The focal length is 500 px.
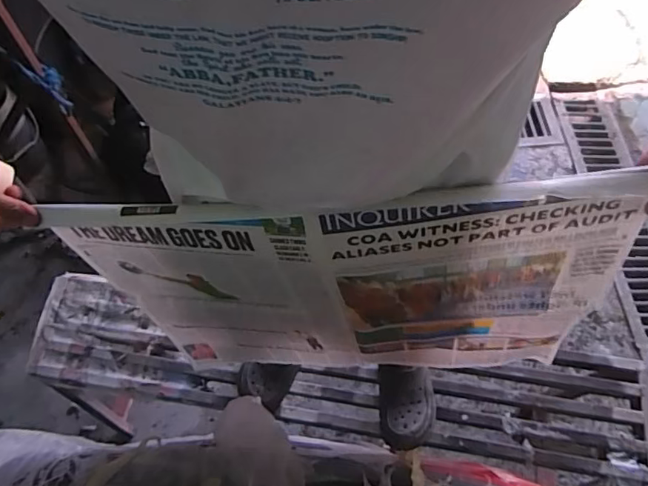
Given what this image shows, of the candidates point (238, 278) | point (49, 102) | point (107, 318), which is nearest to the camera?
point (238, 278)

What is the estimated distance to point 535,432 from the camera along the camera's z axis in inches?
43.48

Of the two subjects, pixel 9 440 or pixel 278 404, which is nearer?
pixel 9 440

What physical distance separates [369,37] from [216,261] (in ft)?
1.245

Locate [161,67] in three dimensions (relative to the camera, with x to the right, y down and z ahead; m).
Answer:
(-0.084, -0.090, 0.256)

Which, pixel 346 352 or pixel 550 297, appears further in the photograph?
pixel 346 352

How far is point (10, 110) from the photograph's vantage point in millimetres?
1612

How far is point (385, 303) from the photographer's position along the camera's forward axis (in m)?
0.610

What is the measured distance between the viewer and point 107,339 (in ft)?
3.949

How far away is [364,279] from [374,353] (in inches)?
11.84

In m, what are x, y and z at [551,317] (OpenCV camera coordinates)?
(0.304, 0.099, 0.687)

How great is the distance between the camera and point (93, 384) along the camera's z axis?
114.9 cm

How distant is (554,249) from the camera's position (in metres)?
0.521

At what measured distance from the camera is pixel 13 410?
1791 mm

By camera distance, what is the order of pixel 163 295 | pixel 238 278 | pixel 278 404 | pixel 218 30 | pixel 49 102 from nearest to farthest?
1. pixel 218 30
2. pixel 238 278
3. pixel 163 295
4. pixel 278 404
5. pixel 49 102

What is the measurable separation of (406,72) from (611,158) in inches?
93.80

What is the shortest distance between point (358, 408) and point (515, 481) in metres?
0.484

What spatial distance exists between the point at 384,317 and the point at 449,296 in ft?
0.310

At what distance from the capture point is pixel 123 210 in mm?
491

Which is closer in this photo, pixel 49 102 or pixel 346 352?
pixel 346 352

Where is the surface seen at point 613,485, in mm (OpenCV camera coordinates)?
(591, 495, 1058)

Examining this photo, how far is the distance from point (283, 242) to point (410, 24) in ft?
1.024

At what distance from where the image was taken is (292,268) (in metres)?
0.547
